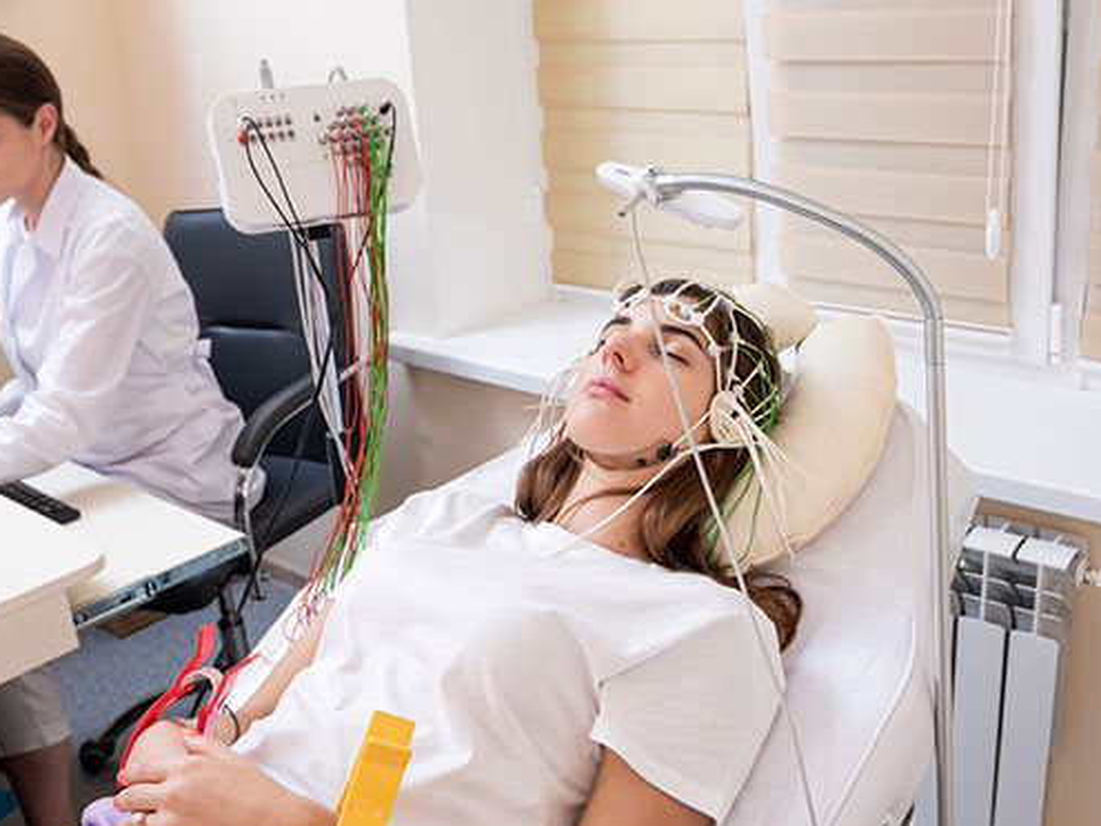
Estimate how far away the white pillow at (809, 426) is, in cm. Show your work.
Edge pixels: (765, 283), (745, 571)
Real size ≈ 31.8 cm
Apparent size = √((765 - 745)² + (571 - 283)²) = 289 px
Focal length ≈ 1290 px
Distance from the camera = focal length × real size / apparent size = 1290 × 31.8 / 289 = 141.9 cm
